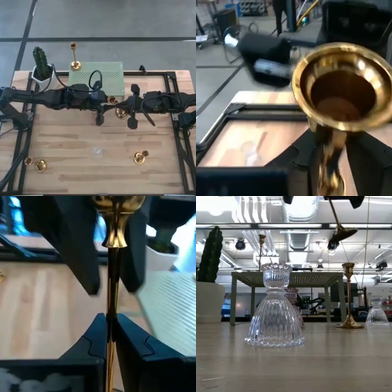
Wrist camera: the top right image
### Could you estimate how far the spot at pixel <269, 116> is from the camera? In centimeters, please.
63.0

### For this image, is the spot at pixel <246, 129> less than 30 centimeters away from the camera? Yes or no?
No

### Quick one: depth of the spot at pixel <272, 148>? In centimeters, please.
52.8

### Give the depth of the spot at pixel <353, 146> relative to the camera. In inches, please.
3.3

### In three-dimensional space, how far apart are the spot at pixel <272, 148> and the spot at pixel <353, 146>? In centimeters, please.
46.9

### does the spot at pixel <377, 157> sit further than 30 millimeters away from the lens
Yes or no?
Yes

